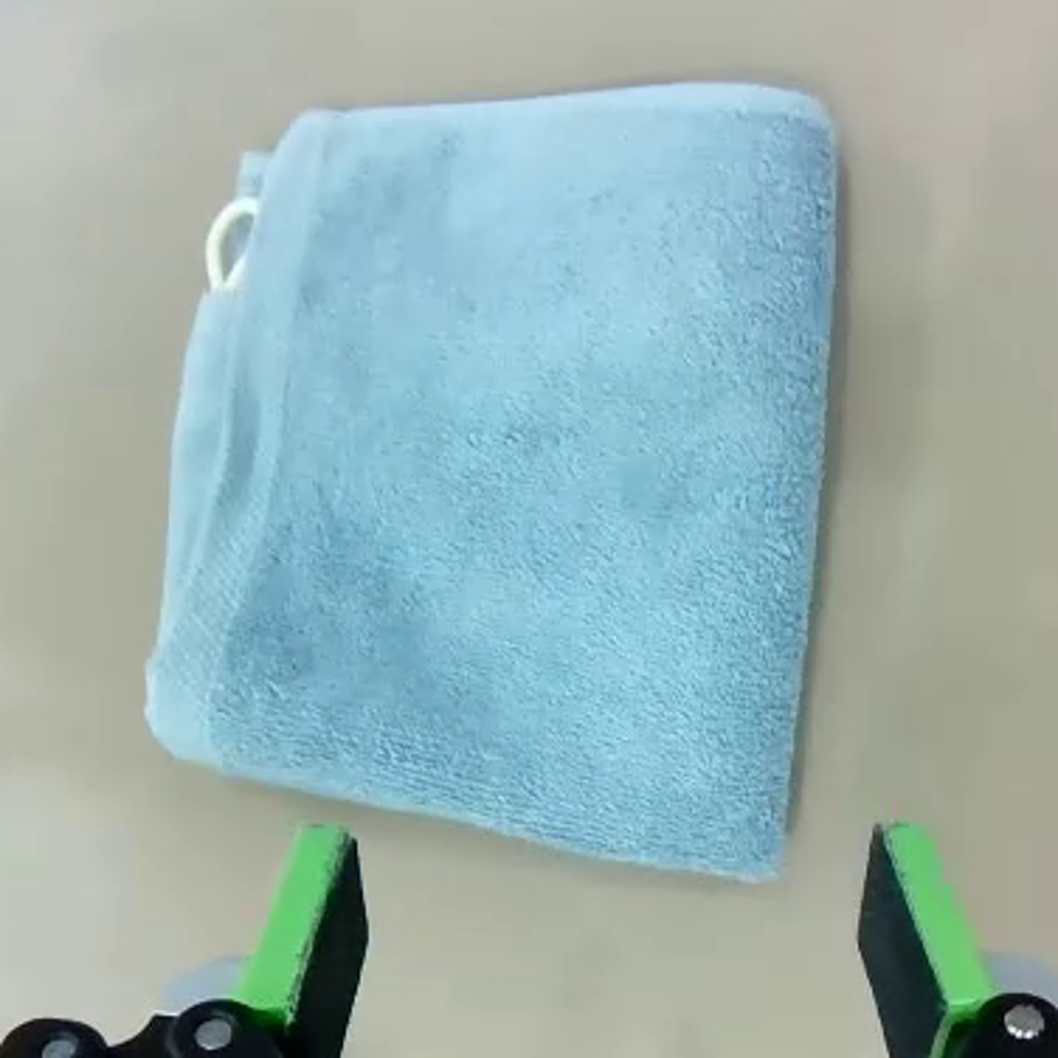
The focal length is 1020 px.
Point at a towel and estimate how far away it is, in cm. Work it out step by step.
Position in the image: (516, 471)
Edge pixels: (460, 822), (539, 100)
Apparent size = sqrt((539 - 460)^2 + (822 - 100)^2) = 726 px
Real size: about 20.2 cm
Distance = focal length * real size / apparent size = 1020 * 20.2 / 726 = 28.4 cm
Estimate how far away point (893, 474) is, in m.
0.241
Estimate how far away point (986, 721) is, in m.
0.242
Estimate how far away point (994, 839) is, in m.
0.245
